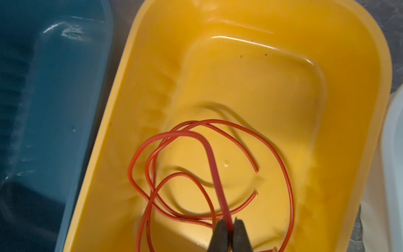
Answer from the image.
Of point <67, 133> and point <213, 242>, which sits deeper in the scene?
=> point <67, 133>
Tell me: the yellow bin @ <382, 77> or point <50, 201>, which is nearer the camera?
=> yellow bin @ <382, 77>
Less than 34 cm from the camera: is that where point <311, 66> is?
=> Yes
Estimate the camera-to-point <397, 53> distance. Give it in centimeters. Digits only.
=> 14.2
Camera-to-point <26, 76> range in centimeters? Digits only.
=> 24.9
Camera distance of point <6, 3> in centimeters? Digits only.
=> 21.1
